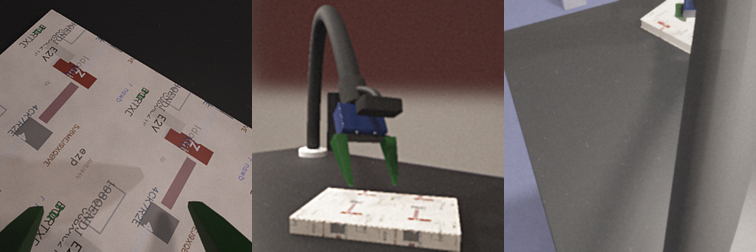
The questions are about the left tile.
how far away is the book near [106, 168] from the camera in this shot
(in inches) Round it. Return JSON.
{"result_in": 5}
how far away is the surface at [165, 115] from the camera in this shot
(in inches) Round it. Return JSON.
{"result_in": 6}
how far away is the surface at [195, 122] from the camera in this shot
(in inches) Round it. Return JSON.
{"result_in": 6}
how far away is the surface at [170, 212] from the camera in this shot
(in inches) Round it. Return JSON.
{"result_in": 5}
